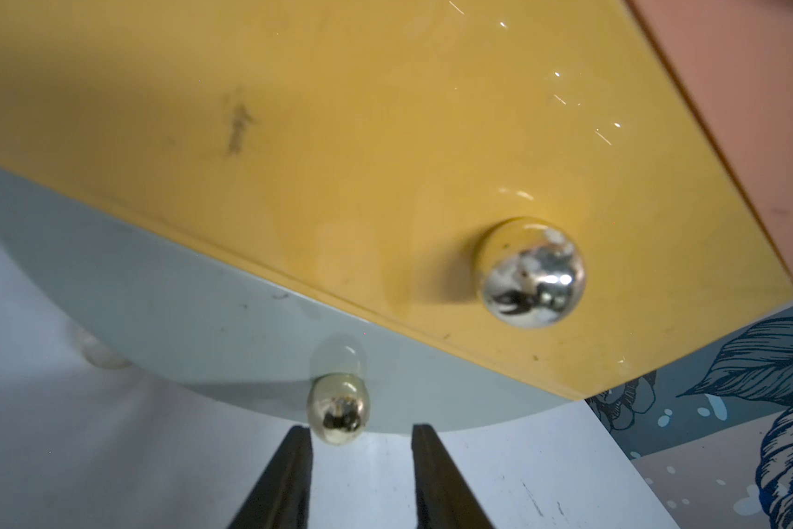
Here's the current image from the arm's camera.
Input: Left or right of the gripper: the round metal knob @ (538,246)?
Output: Right.
Input: how much do we shift the wrist sideways to center the fingers on the yellow drawer @ (318,131)
Output: 0.008 meters left.
Input: For alignment with the yellow drawer @ (318,131), how much vertical motion in the tool frame does the gripper need?
Output: 0.082 meters up.
